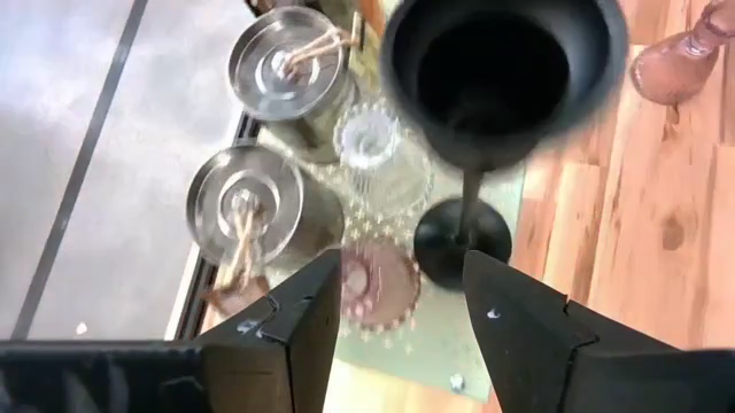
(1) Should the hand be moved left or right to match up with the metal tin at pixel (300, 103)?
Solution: left
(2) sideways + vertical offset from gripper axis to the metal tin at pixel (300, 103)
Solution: 5.2cm left, 4.0cm up
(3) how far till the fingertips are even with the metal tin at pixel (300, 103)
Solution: roughly 13.1cm
